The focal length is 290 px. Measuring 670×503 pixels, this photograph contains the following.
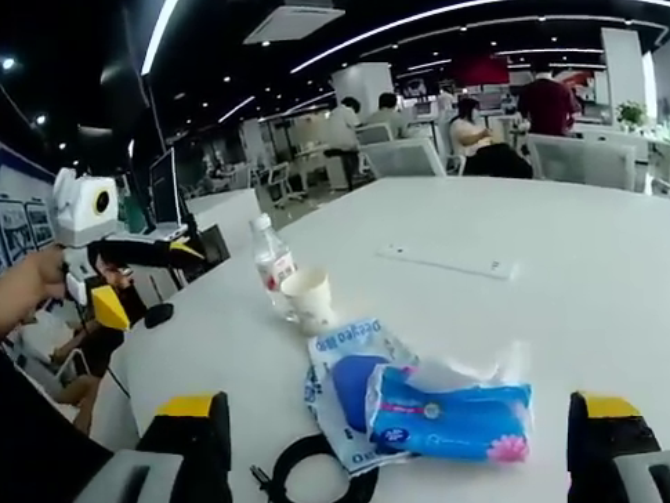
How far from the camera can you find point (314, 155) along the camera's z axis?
4716 mm

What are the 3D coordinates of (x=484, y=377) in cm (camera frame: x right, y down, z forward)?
(10.5, 9.2, 17.6)

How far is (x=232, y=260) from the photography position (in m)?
0.847

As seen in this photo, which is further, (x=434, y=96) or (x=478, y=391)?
(x=434, y=96)

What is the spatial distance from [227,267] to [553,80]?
2.940 metres

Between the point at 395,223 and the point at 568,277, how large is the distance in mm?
458

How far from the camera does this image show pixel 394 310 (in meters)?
0.428

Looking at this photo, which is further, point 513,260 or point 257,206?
point 257,206

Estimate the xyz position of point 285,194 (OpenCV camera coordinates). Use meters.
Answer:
(-0.836, -0.938, 4.709)

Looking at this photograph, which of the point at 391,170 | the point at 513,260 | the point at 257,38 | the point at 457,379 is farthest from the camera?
the point at 257,38

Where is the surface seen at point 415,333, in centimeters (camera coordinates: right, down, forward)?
(10.6, 11.1, 37.0)

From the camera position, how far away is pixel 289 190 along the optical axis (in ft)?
15.821

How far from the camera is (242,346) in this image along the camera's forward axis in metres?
0.456

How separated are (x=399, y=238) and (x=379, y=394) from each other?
46.8cm

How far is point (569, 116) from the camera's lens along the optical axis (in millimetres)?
1814

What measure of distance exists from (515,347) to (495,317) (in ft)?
0.211

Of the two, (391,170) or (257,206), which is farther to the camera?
(257,206)

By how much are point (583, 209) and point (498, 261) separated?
361 millimetres

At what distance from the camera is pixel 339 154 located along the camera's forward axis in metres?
3.628

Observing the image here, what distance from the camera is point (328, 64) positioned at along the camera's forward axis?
199.57 inches

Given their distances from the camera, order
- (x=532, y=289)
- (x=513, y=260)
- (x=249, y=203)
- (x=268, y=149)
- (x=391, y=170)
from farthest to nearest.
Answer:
(x=268, y=149)
(x=249, y=203)
(x=391, y=170)
(x=513, y=260)
(x=532, y=289)

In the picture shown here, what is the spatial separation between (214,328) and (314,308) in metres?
0.258

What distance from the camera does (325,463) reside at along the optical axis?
23.3cm
